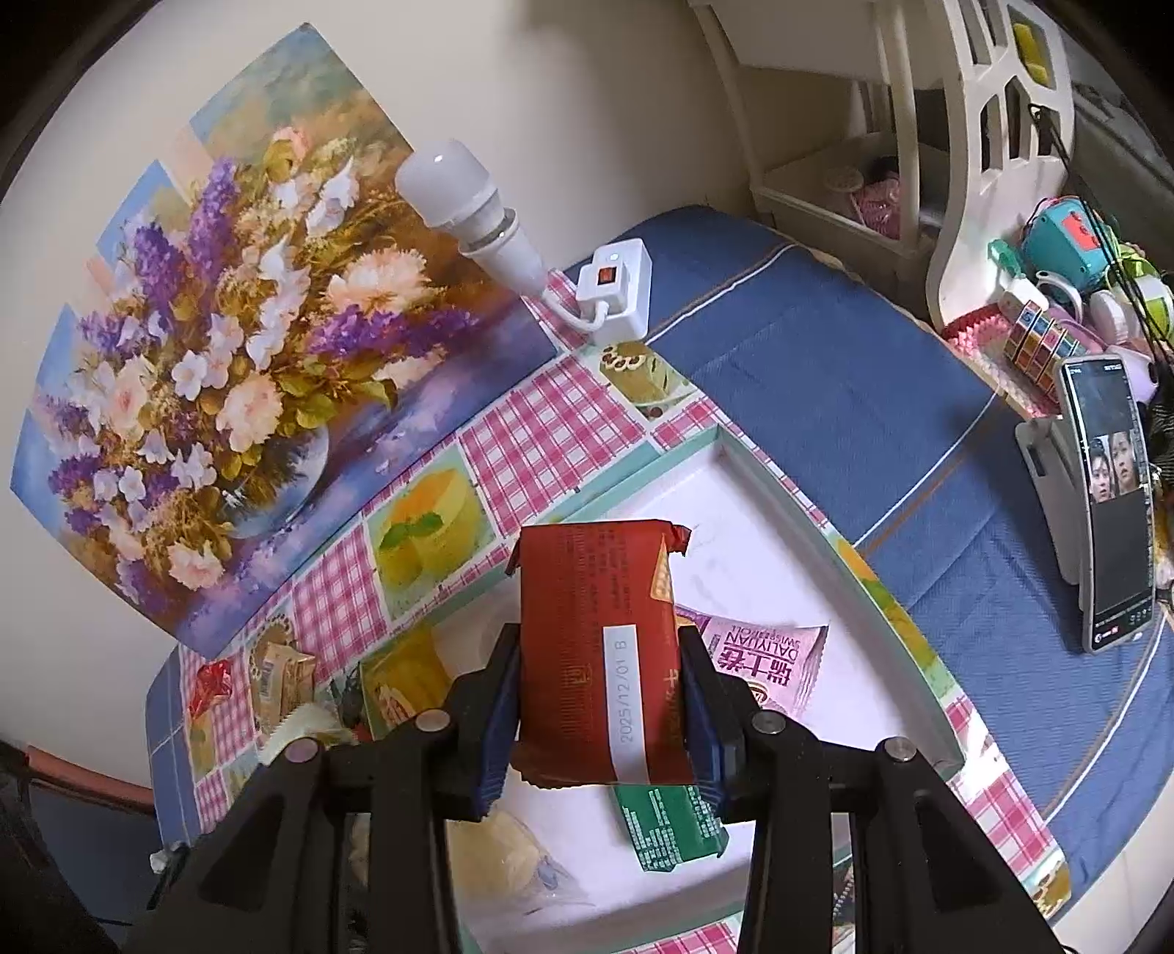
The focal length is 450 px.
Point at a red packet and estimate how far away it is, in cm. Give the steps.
Pixel: (601, 654)
Edge pixels: (522, 655), (679, 651)
Size in pixels = √((679 - 522)² + (655 - 651)²) = 157 px
Actual size ≈ 3.8 cm
Depth = focal length · actual size / size in pixels = 450 · 3.8 / 157 = 10.9 cm
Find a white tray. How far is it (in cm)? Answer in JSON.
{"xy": [760, 561], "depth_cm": 23.5}
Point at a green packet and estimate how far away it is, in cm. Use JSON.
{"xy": [674, 826], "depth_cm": 17.0}
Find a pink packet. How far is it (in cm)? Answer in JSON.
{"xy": [776, 660], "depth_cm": 17.9}
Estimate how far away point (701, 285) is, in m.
0.345
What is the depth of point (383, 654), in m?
0.263
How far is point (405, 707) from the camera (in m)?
0.222
